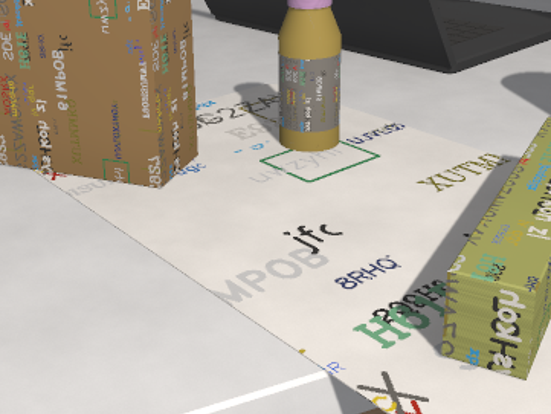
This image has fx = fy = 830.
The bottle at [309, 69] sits 56.7 cm from the camera.
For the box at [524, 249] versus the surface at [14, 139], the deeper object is the surface at [14, 139].
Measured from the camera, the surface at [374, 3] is 74.8 cm away.
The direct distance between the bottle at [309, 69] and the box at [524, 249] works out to 23.3 cm.
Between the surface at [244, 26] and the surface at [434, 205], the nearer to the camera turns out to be the surface at [434, 205].
